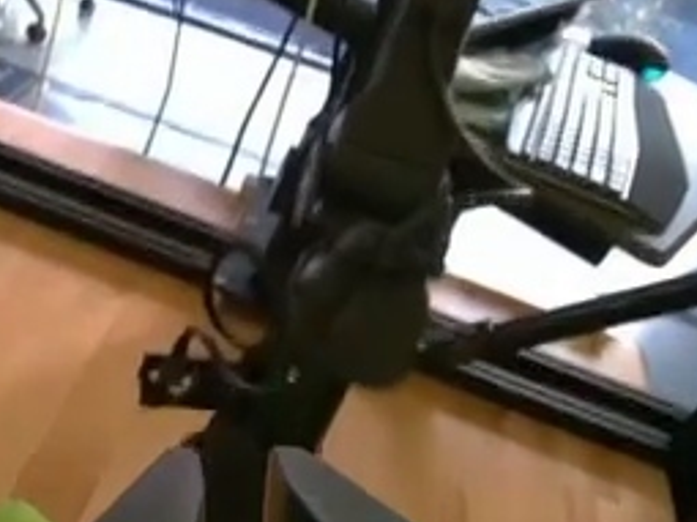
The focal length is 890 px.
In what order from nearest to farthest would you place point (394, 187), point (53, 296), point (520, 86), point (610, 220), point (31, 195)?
point (394, 187) < point (53, 296) < point (31, 195) < point (610, 220) < point (520, 86)

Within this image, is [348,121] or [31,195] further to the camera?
[31,195]

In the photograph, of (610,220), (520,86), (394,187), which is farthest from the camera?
(520,86)

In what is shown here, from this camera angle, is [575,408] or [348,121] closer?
[348,121]

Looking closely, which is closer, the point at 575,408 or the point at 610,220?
the point at 575,408

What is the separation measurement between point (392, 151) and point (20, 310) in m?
0.329

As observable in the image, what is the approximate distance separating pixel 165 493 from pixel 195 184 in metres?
0.807

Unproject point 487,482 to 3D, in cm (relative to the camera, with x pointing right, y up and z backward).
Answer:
(10.2, -16.9, -69.7)

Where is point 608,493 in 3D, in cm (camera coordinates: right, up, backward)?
(19.8, -18.4, -74.0)

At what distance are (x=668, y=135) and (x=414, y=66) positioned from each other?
2.601 ft

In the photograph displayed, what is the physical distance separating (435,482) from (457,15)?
34.6 cm

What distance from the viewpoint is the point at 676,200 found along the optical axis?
1.048 meters

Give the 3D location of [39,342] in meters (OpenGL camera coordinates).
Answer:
(-0.231, -0.060, -0.632)

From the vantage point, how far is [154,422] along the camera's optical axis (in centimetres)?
61.3

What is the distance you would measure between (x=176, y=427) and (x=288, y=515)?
1.799 feet

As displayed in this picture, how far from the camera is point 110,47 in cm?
296.9

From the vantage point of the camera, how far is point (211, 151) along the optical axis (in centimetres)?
262.6

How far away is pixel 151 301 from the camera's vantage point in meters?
0.721

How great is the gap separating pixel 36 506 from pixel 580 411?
468 mm

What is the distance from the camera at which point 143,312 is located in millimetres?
708

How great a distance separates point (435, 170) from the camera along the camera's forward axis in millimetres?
501

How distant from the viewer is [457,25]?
0.486 metres

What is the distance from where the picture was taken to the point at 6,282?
26.46 inches
